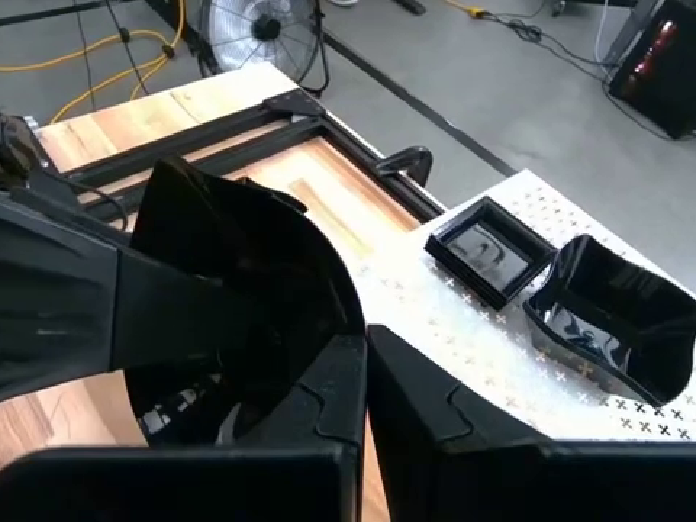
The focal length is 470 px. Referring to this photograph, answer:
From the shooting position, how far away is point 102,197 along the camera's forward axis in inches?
18.86

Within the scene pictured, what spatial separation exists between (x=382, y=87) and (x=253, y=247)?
241.6cm

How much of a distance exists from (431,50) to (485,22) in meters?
0.58

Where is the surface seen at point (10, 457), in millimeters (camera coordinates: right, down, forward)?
(-251, 146, 337)

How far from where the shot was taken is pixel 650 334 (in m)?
0.30

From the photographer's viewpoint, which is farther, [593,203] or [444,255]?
[593,203]

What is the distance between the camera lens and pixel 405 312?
302 mm

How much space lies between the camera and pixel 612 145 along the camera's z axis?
235.5 centimetres

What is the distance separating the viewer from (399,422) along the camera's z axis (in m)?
0.07

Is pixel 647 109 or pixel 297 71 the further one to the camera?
pixel 647 109

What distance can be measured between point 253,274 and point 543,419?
211 millimetres

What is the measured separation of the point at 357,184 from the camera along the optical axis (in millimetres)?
572

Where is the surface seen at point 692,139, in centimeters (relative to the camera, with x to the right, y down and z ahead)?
(175.3, -61.7, 247.5)

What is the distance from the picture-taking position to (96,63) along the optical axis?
7.133 feet

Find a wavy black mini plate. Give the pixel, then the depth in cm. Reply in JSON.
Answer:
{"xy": [311, 276], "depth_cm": 12.6}

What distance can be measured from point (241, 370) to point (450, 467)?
0.09 metres

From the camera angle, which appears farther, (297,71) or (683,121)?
(683,121)

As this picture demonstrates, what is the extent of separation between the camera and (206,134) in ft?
1.87
